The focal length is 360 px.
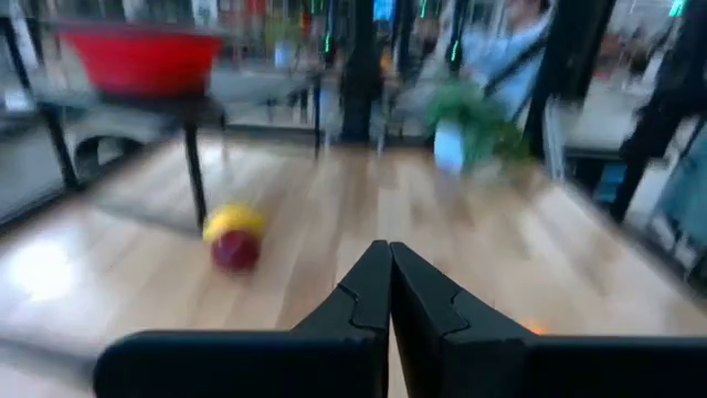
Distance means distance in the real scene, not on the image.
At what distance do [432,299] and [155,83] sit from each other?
0.46 m

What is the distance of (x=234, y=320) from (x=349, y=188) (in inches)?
12.08

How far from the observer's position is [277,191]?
1.758 feet

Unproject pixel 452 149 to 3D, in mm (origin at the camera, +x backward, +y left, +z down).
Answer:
(-649, -175, -94)

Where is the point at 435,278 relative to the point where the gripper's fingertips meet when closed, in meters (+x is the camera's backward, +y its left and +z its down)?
(0.031, -0.007, -0.002)

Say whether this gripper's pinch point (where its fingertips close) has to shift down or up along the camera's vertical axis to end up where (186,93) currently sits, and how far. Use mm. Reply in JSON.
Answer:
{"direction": "up", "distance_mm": 150}

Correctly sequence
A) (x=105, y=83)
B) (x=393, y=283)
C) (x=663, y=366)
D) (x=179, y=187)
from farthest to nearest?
1. (x=179, y=187)
2. (x=105, y=83)
3. (x=393, y=283)
4. (x=663, y=366)

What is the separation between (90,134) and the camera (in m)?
0.57

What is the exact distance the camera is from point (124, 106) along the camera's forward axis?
369 millimetres

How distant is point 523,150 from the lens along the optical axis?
0.65m

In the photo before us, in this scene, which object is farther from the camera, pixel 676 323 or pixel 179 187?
pixel 179 187

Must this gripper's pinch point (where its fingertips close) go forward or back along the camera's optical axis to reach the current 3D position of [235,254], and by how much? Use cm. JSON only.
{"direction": "forward", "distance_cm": 22.7}

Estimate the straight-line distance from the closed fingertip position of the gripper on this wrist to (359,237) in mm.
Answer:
323

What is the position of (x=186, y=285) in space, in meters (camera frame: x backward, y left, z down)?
(-0.333, 0.159, 0.078)

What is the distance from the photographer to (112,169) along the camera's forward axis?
22.05 inches

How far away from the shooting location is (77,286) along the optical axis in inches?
12.69

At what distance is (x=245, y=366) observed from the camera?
3.5 cm

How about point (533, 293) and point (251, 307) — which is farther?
point (533, 293)

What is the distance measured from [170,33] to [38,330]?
0.30 m

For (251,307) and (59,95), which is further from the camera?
(59,95)

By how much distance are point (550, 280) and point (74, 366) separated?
1.382 ft

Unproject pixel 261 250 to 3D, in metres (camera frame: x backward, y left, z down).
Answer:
(-0.359, 0.095, 0.049)

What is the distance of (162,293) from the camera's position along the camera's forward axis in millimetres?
322

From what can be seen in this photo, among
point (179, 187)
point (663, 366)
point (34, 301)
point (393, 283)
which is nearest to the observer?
point (663, 366)

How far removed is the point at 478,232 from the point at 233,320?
0.31m

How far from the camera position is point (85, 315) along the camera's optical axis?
291 millimetres

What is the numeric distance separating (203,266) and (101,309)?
0.297ft
